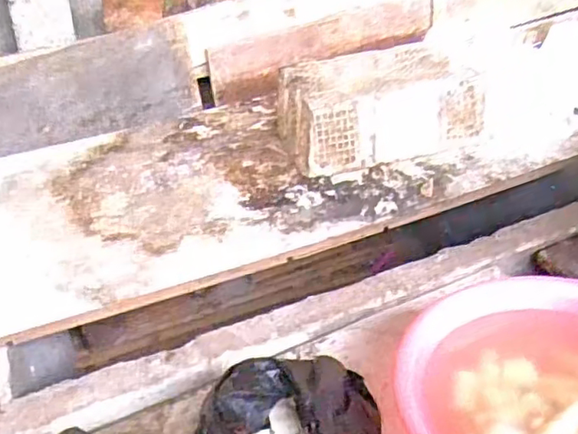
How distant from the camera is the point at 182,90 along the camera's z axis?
5.619 ft

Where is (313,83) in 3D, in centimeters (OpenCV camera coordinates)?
(6.4, -34.2, 154.9)

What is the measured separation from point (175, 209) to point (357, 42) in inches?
38.74

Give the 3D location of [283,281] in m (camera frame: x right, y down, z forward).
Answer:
(-0.018, 0.206, 1.914)

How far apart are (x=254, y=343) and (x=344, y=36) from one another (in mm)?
1244

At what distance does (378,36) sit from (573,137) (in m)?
0.79

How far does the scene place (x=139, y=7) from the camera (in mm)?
2606

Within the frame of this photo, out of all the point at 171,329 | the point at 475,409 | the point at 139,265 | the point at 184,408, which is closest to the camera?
the point at 475,409

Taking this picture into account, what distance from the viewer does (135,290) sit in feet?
3.43

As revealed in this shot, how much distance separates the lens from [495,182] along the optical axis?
1.28 metres

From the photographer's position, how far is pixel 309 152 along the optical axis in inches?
53.34

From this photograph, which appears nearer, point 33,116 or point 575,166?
point 575,166

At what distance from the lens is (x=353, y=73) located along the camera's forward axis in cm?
156.4

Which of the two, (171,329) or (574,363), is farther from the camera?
(171,329)

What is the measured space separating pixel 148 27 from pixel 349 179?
700mm

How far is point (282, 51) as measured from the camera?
178.9cm

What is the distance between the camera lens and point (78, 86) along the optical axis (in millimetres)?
1574

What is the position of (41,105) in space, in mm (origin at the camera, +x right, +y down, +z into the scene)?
(-638, -288, 1557)

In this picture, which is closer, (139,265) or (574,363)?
(574,363)

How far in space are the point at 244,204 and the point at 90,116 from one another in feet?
2.01

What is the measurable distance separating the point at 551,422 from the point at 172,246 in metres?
0.72

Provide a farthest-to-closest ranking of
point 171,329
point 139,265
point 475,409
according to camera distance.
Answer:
point 171,329
point 139,265
point 475,409

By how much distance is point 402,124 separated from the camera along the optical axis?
1.38 metres
